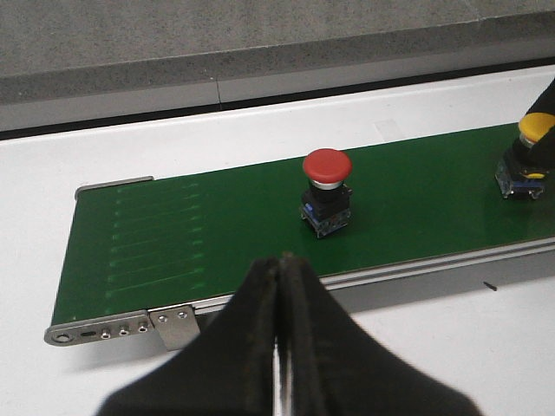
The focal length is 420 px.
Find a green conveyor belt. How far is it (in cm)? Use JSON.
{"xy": [176, 240], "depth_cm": 38.5}
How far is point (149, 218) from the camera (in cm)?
40.4
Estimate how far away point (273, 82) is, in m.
0.615
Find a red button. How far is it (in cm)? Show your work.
Location: (326, 165)
Edges: (303, 165), (351, 165)
Apparent size = 351 - 303 = 48 px
Physical size ~ 3.8 cm
Depth = focal length * physical size / apparent size = 420 * 3.8 / 48 = 33.2 cm
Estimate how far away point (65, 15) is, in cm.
65.7
